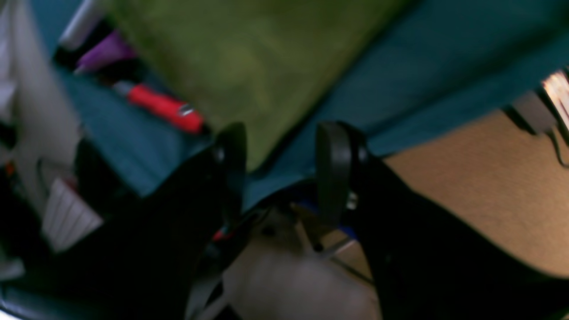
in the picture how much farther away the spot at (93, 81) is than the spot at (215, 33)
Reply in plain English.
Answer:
Subtracting the depth of the spot at (215, 33) from that of the spot at (93, 81) gives 0.089 m.
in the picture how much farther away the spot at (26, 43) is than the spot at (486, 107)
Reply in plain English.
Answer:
Subtracting the depth of the spot at (486, 107) from that of the spot at (26, 43) gives 0.167 m.
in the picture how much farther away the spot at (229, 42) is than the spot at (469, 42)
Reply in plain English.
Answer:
Subtracting the depth of the spot at (469, 42) from that of the spot at (229, 42) gives 0.043 m.
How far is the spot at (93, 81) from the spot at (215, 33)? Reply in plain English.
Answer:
The vector from the spot at (93, 81) to the spot at (215, 33) has a length of 0.171 m.
